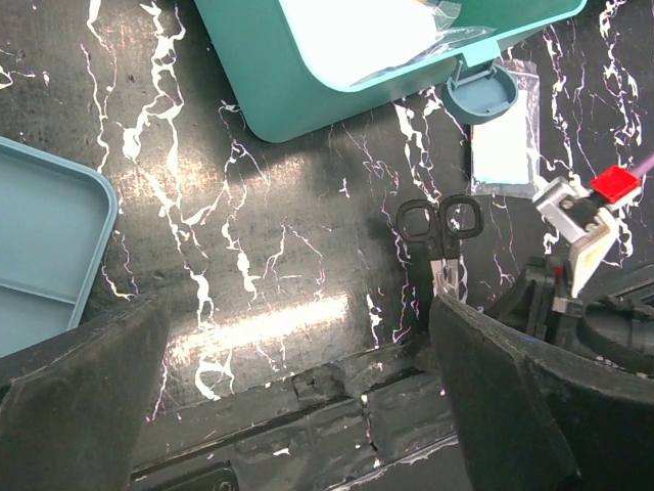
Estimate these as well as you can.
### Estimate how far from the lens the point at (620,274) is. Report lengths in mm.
487mm

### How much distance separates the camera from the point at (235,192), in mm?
317mm

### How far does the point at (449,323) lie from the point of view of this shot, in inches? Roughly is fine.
5in

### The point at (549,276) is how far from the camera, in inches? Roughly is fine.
12in

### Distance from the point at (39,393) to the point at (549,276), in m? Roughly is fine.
0.30m

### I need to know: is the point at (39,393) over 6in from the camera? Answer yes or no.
no

